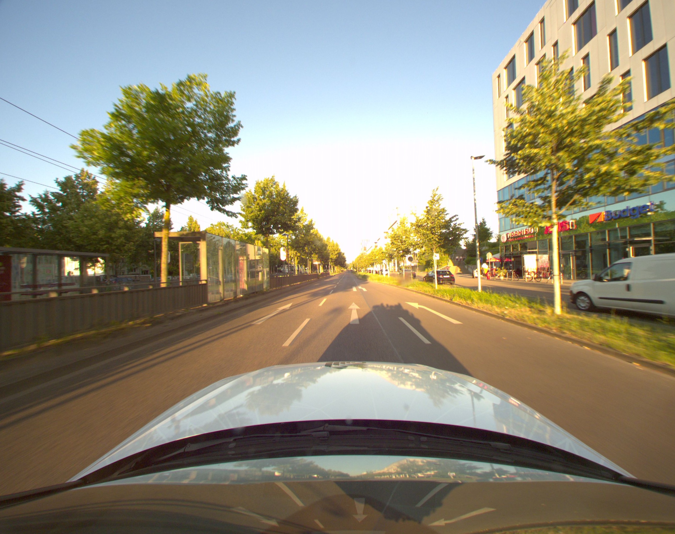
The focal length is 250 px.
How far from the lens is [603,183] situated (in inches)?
256

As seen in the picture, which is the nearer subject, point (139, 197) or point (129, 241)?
point (139, 197)

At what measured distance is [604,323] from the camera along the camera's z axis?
5.56 meters

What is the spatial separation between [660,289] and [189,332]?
12.2m

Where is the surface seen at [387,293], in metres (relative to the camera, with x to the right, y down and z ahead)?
(3.06, 1.87, 17.22)

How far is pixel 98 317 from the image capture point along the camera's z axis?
202 inches

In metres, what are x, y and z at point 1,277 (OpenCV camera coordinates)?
(-16.97, 0.56, 12.58)

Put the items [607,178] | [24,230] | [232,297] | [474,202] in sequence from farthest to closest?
[24,230] > [474,202] > [232,297] > [607,178]

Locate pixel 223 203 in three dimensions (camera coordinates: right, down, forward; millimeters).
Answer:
(-4181, -2143, 8883)

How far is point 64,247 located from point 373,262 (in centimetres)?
4720

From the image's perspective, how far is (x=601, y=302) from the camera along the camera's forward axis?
8.00 meters

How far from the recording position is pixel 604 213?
1846 centimetres

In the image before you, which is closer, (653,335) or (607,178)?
(653,335)

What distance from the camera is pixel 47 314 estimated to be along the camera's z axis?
4.29 meters

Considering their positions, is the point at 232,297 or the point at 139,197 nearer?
the point at 139,197

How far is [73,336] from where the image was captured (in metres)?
4.69

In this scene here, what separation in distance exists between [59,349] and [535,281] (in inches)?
1110

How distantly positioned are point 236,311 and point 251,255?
15.4ft

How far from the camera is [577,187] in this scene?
6816mm

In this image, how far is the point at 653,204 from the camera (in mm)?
15472

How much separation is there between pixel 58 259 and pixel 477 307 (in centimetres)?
2316

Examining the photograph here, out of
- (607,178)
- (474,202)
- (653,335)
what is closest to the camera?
(653,335)

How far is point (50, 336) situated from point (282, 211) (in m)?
13.4
